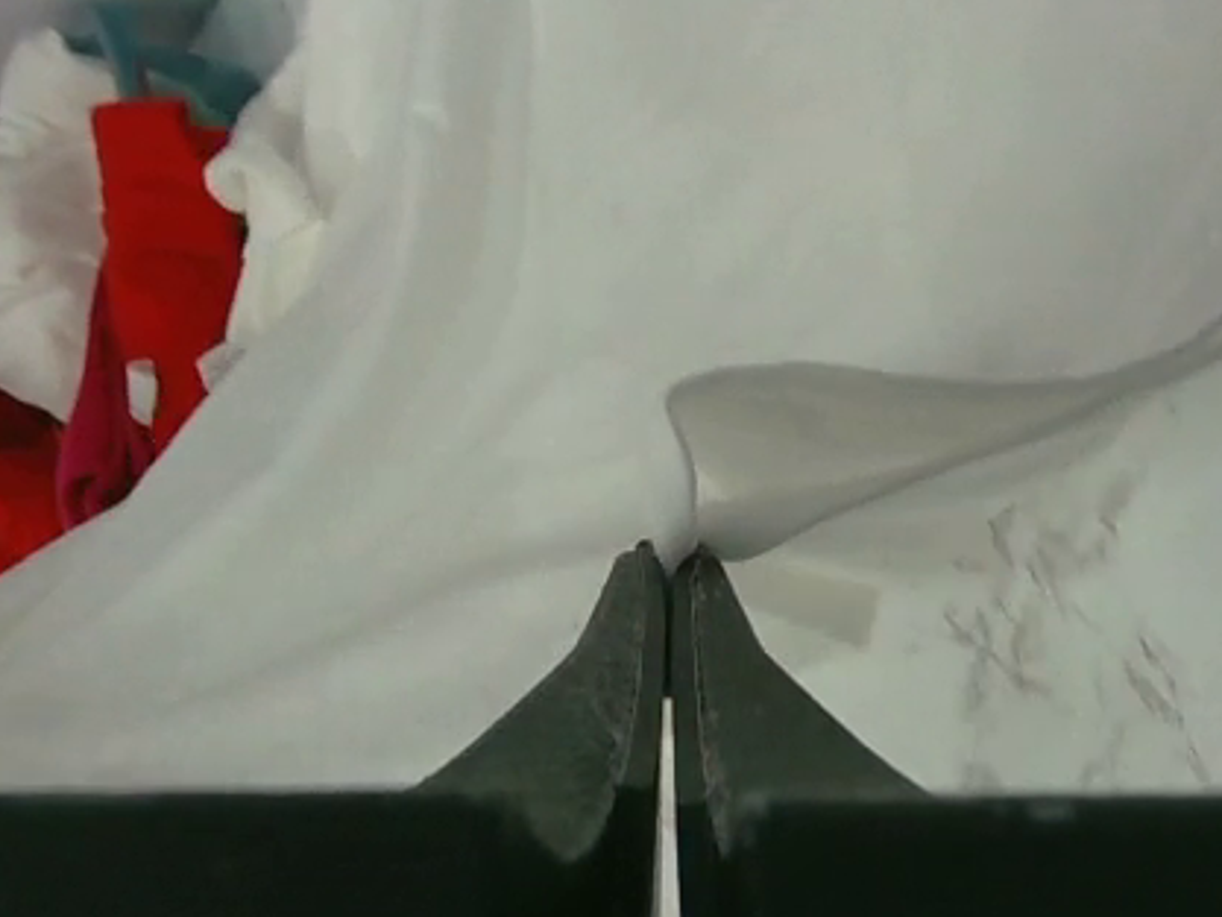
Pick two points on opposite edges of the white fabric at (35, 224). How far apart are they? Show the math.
Actual size: about 22.8 cm
Edges: (25, 400), (47, 32)
Apparent size = sqrt((47 - 25)^2 + (400 - 32)^2) = 369 px
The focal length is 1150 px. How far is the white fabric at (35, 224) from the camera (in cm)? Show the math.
Distance from the camera = focal length * actual size / apparent size = 1150 * 22.8 / 369 = 71.1 cm
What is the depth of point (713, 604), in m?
0.123
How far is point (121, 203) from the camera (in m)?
0.549
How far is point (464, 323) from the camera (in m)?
0.415
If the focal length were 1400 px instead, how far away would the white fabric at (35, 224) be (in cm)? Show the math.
Distance from the camera = focal length * actual size / apparent size = 1400 * 22.8 / 369 = 86.5 cm
